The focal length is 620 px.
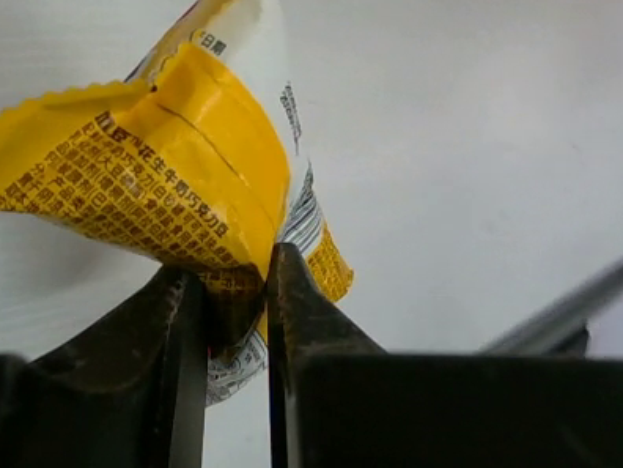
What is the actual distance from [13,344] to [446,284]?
0.913 ft

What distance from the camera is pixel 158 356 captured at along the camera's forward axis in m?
0.08

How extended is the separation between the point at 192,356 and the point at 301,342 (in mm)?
21

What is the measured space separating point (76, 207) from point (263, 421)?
240 mm

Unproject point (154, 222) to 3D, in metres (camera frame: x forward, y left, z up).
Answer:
(0.096, 0.025, 0.002)

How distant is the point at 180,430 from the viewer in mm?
84

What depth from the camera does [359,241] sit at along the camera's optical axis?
0.32 m

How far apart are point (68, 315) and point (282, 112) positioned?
137 mm

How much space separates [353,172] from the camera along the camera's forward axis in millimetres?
302

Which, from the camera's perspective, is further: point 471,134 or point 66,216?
point 471,134

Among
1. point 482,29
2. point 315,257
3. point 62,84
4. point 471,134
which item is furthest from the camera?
point 471,134

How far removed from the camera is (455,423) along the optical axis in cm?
3.4

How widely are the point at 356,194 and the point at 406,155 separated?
0.140 feet

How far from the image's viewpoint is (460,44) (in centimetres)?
33.7

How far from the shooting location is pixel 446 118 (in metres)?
0.35

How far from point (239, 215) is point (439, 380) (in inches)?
2.87

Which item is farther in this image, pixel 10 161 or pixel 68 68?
pixel 68 68

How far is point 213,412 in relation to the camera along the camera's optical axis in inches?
11.02

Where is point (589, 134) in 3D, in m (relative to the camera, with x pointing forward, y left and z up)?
(0.514, -0.226, 0.081)

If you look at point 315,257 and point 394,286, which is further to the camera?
point 394,286

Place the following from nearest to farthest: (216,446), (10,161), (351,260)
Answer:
(10,161), (216,446), (351,260)

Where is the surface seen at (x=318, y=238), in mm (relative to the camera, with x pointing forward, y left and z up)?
(158, -2, -1)

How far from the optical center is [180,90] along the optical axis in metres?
0.09
